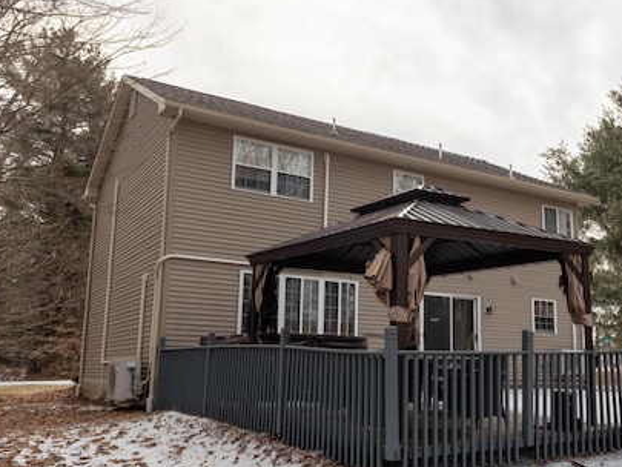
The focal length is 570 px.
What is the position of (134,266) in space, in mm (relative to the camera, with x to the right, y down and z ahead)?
(-4173, 816, 14108)

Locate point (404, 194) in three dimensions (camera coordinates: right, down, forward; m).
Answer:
(1.30, -0.53, 7.74)

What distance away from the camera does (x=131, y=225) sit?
14.9m

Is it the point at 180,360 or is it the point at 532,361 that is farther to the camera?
the point at 180,360

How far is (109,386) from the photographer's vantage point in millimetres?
13640

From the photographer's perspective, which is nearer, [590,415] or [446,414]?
[446,414]

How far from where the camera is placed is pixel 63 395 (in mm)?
17179

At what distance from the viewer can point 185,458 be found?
24.8ft

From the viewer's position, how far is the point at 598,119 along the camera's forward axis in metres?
21.9

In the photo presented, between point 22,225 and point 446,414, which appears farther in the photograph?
point 22,225

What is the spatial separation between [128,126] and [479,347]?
1104cm

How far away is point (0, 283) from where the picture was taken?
38.9ft

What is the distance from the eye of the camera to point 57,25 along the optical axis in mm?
3927

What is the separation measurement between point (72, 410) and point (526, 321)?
38.1ft

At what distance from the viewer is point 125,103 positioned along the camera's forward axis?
52.3ft

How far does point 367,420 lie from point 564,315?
1267 centimetres

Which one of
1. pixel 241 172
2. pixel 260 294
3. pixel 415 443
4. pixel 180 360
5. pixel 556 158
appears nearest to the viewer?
pixel 415 443

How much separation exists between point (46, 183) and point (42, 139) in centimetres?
123

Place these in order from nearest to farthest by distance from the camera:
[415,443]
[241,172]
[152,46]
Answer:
[152,46]
[415,443]
[241,172]

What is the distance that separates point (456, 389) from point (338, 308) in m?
7.35

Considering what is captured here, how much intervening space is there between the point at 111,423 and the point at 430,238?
23.5ft

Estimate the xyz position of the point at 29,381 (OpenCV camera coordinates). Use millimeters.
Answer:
(-12002, 6444, 25693)

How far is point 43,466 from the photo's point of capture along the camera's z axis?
753 centimetres
